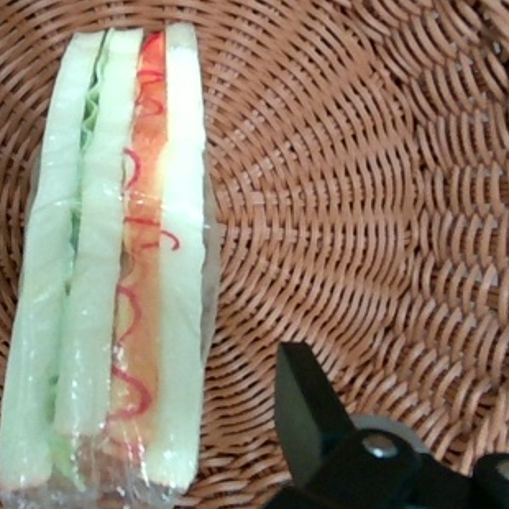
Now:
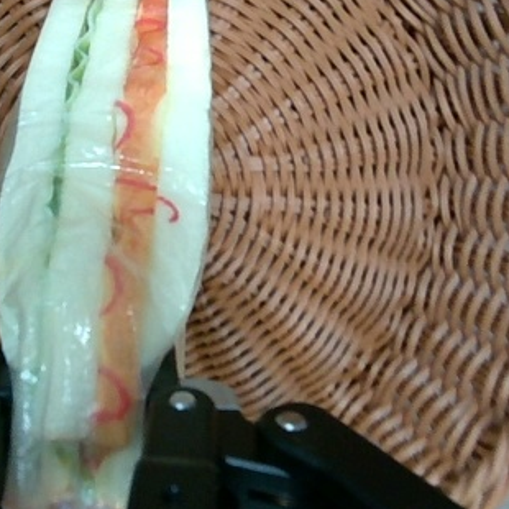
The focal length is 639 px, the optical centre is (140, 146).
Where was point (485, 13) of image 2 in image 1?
[462, 72]
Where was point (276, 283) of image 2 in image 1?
[273, 304]
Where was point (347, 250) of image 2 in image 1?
[336, 276]
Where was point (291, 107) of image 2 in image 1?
[290, 148]
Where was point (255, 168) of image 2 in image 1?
[257, 202]
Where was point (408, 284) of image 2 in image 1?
[389, 307]
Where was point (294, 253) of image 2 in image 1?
[290, 278]
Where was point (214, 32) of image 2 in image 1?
[223, 80]
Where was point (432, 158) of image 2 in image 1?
[414, 195]
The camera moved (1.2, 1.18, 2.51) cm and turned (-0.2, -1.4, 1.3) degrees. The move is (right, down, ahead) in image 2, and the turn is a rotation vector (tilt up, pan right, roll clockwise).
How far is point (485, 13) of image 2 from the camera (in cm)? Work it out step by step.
In image 1: (462, 72)
Lens distortion: small
Corrected for the turn = (462, 72) rotated by (0.2, 1.4, -1.3) degrees = (480, 61)
Disparity in y = 61 - 13 = 48 px
Pixels from centre = 61 - 146 = -85 px
Depth = (focal length × move down - pixels from centre × move ahead) / disparity = (639 × 1.18 - (-85) × 2.51) / 48 = (754.02 - (-213.35)) / 48 = 967.37 / 48 = 20.2 cm
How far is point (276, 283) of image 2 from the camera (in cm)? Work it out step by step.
In image 1: (273, 304)
Lens distortion: small
Corrected for the turn = (273, 304) rotated by (0.2, 1.4, -1.3) degrees = (293, 299)
Disparity in x = 293 - 276 = 17 px
Pixels from centre = 293 - 140 = 153 px
Depth = (focal length × move right - pixels from centre × move ahead) / disparity = (639 × 1.2 - 153 × 2.51) / 17 = (766.8 - 384.03) / 17 = 382.77 / 17 = 22.5 cm
